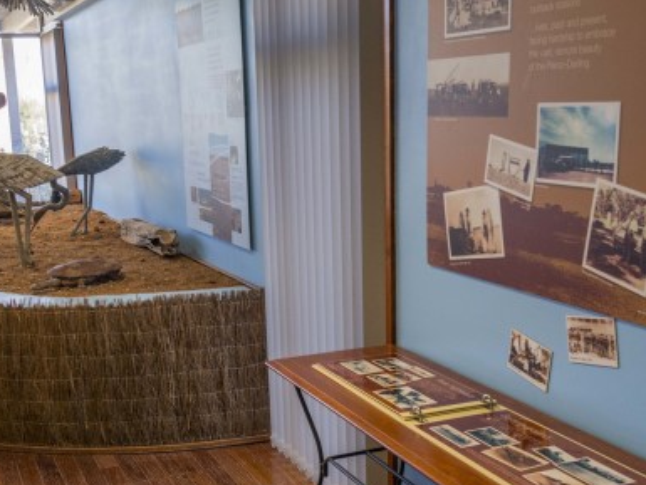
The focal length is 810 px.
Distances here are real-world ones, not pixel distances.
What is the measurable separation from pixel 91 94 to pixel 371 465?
4.73m

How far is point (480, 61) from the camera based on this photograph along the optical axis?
224 centimetres

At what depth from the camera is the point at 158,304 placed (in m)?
3.55

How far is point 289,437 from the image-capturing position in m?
3.50

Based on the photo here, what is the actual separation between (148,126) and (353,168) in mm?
2687

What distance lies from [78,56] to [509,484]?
6.22 m

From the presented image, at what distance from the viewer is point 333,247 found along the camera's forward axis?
3.02m

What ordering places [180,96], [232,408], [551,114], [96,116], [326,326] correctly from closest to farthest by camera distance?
[551,114], [326,326], [232,408], [180,96], [96,116]

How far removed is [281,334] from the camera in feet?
11.5

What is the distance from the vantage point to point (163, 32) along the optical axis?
4.78 meters

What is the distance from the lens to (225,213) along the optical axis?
4.10 metres

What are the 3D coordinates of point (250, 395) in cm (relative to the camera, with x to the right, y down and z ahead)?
(-33, 70, 370)

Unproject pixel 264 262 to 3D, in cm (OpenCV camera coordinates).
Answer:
(-27, 9, 364)

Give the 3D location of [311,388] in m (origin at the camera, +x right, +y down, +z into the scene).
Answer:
(-0.03, 0.41, 2.28)

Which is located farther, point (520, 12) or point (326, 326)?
point (326, 326)

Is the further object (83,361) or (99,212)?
(99,212)

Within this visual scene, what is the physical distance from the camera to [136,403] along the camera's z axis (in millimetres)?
3617

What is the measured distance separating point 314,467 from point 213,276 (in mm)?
1227

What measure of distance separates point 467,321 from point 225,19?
2.09 m

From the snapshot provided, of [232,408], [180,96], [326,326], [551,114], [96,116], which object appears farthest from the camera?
[96,116]

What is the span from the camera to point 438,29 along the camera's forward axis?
7.90ft

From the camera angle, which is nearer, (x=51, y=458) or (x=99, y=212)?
(x=51, y=458)

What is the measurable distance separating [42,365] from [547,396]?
7.72ft
